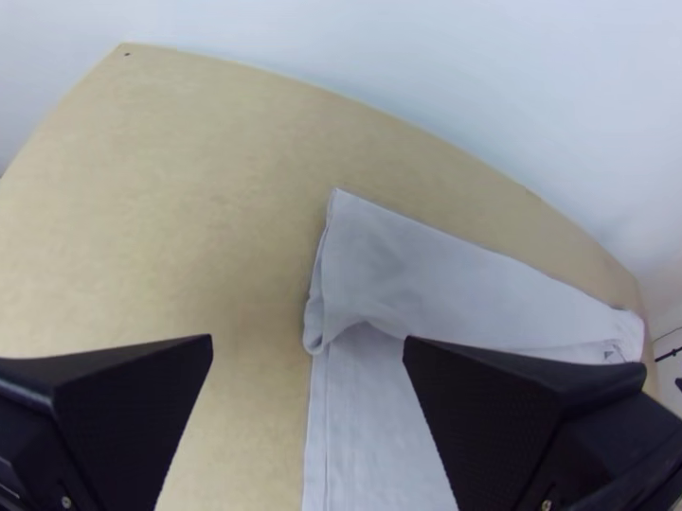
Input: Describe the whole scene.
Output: A camera looks down on a tan, wood-like surface with a pale, plain background beyond its far edge. A light grey piece of fabric lies across the centre and right, with its upper part folded over. Two black gripper jaws come in from the lower corners, and the right one covers part of the fabric.
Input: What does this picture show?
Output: A pale grey cloth with one part folded over lies on a tan surface, with two dark gripper jaws reaching in from the bottom of the frame.
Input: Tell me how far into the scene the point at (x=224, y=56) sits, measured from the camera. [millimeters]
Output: Roughly 305 mm
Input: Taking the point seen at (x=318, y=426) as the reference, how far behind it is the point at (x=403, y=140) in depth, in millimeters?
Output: Roughly 178 mm
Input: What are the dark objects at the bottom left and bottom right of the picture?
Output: They are the black jaws of the gripper.
